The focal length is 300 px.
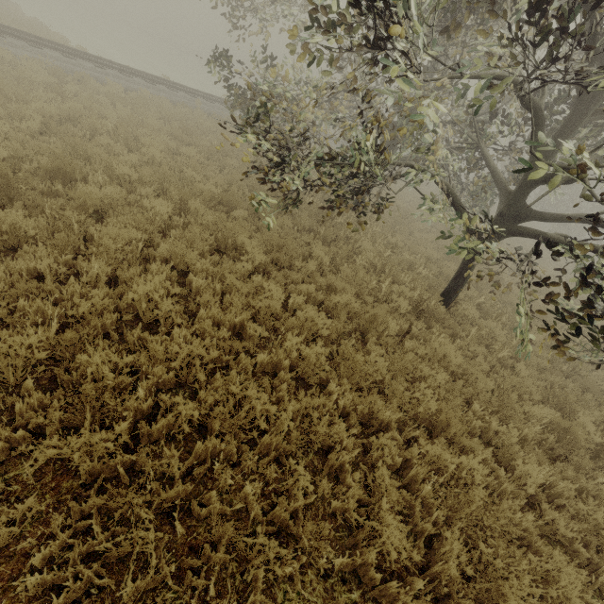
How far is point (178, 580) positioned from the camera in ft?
8.50

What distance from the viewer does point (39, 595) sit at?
2.26 m

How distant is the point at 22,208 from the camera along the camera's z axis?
5.18 meters

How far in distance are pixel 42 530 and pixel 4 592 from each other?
14.9 inches

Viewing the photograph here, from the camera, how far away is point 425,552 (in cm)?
350

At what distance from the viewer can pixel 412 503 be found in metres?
3.76

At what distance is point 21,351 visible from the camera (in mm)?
3174

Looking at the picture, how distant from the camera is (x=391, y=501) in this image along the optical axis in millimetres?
3330

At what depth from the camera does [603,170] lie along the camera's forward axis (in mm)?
7441

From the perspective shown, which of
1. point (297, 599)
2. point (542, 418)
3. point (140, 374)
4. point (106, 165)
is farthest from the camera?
point (106, 165)

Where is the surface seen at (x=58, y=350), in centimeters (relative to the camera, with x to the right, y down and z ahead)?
(-279, 56, 346)

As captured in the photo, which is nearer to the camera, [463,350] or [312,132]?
[312,132]

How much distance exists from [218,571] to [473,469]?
3.71 metres

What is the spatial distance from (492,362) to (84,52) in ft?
75.3

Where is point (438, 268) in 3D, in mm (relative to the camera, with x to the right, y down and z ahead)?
(4621, -1135, 10234)

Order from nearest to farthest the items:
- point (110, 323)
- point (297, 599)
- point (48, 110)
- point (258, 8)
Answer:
point (297, 599) < point (110, 323) < point (48, 110) < point (258, 8)

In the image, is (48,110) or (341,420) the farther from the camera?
(48,110)

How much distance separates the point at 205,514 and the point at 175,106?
1797 centimetres

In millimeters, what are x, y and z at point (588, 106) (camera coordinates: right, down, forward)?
(5139, -3513, 5418)

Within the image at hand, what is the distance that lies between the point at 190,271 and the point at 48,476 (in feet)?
12.8

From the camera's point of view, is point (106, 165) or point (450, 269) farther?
point (450, 269)

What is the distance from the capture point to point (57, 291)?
4.12 m
